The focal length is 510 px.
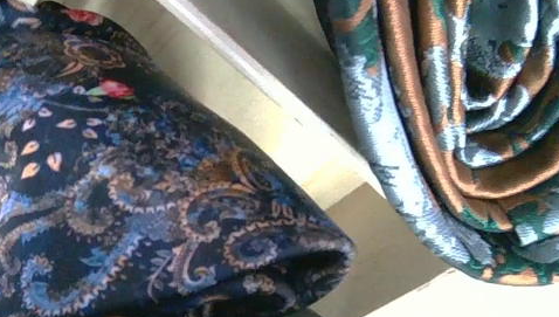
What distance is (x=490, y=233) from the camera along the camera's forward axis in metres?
0.104

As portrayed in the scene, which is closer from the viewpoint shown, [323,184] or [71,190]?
[71,190]

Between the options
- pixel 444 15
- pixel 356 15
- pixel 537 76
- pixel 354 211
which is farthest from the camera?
pixel 354 211

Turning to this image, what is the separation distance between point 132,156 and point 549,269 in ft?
0.252

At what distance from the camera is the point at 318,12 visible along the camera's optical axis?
0.128 metres

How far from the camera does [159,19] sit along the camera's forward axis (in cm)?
12.8

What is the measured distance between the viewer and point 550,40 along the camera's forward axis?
0.338 ft

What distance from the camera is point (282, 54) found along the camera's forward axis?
102 mm

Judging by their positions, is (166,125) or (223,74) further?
(223,74)

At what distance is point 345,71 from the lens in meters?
0.067

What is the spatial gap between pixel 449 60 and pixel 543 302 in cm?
15.7

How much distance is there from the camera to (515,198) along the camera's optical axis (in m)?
0.104

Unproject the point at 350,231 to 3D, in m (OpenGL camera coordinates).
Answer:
(0.021, -0.022, -0.157)

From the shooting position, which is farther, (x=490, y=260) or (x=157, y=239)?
(x=490, y=260)

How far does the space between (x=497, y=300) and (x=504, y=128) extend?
0.119 meters

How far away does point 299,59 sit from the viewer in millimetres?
110

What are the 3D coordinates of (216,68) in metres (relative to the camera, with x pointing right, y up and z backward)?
(-0.017, 0.024, -0.138)

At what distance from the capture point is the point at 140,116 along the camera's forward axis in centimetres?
7.6

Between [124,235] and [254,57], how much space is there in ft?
0.125

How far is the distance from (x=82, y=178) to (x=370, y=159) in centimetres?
4.2

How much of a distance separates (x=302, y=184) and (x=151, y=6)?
0.234 ft

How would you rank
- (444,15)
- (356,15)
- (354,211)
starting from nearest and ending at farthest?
(356,15), (444,15), (354,211)

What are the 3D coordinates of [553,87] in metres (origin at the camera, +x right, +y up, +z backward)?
(0.051, 0.013, -0.106)
